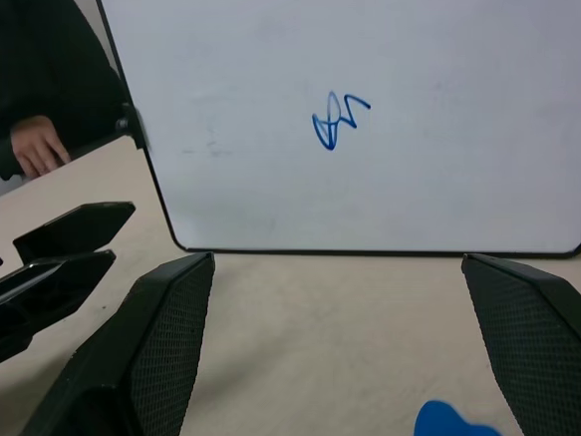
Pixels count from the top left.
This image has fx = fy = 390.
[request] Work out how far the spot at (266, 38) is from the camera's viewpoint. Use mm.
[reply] 229 mm
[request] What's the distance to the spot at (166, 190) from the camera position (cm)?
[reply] 30.9 cm
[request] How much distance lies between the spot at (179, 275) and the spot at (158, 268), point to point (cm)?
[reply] 0.8 cm
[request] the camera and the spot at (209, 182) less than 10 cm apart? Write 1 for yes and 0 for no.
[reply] 0
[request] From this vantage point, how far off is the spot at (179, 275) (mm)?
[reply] 80 mm
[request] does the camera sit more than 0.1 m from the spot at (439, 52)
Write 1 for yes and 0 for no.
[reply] 1
